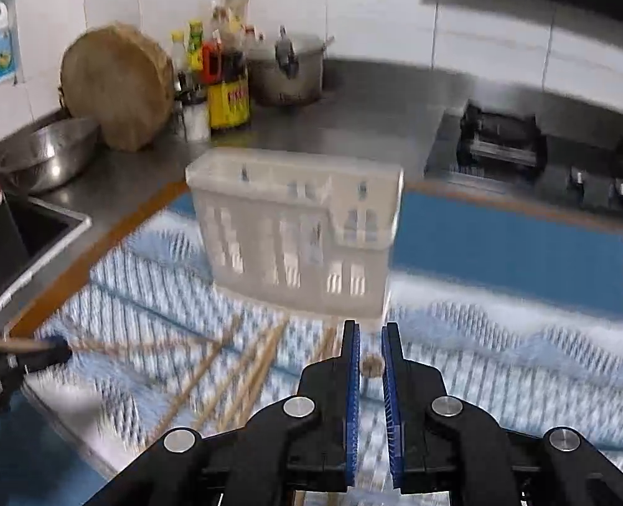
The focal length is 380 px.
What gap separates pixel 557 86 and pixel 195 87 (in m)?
0.964

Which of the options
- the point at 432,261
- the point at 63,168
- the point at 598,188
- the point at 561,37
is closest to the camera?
the point at 432,261

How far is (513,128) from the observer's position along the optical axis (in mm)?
755

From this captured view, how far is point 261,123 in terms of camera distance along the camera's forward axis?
3.023 ft

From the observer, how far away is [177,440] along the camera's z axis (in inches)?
2.77

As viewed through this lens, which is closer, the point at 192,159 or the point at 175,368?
the point at 175,368

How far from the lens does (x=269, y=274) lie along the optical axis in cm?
37.0

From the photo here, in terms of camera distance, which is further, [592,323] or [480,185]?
[480,185]

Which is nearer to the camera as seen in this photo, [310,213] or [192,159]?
[310,213]

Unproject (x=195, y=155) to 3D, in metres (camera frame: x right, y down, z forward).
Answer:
(-0.254, -0.204, 0.781)

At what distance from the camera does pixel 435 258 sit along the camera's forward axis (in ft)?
1.474

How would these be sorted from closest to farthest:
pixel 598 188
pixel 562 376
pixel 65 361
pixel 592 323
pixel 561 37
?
pixel 65 361, pixel 562 376, pixel 592 323, pixel 598 188, pixel 561 37

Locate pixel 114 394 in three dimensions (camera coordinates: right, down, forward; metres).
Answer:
(-0.196, 0.137, 0.321)

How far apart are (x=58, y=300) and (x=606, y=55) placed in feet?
4.326

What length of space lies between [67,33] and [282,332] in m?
1.050

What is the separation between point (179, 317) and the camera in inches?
15.58

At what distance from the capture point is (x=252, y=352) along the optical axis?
1.177 feet

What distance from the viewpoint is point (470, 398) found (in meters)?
0.297

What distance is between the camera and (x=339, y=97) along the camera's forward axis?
109.3cm

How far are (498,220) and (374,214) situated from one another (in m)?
0.231

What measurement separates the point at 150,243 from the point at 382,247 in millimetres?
341

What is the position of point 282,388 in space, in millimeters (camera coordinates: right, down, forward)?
(-28, 121, 328)

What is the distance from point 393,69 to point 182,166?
0.666 metres
